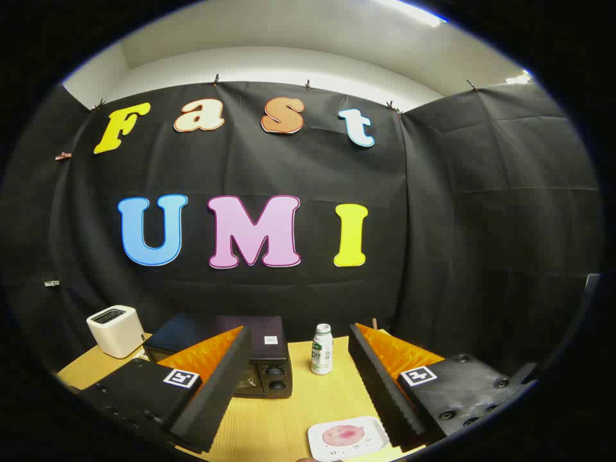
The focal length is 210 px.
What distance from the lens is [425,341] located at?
819 mm

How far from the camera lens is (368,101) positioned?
102.4 centimetres

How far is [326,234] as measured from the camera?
885 mm

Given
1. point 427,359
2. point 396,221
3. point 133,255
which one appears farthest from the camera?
point 396,221

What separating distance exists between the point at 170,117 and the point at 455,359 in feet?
3.82

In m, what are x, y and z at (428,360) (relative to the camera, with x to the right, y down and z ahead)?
(0.062, 0.074, 0.074)

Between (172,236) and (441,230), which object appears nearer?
(172,236)

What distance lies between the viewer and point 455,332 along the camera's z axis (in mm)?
700

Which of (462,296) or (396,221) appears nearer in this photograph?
(462,296)

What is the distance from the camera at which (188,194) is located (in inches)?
28.12

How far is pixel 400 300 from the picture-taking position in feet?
3.30

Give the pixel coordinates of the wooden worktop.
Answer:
(278,423)

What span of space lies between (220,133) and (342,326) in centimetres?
114.7

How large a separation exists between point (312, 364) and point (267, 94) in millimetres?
1312

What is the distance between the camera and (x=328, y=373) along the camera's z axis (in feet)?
1.56

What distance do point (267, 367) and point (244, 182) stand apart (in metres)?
0.73

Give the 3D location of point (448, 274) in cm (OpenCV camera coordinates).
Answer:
(66.4, 22.8, 80.9)

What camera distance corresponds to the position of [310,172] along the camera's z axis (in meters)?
0.88
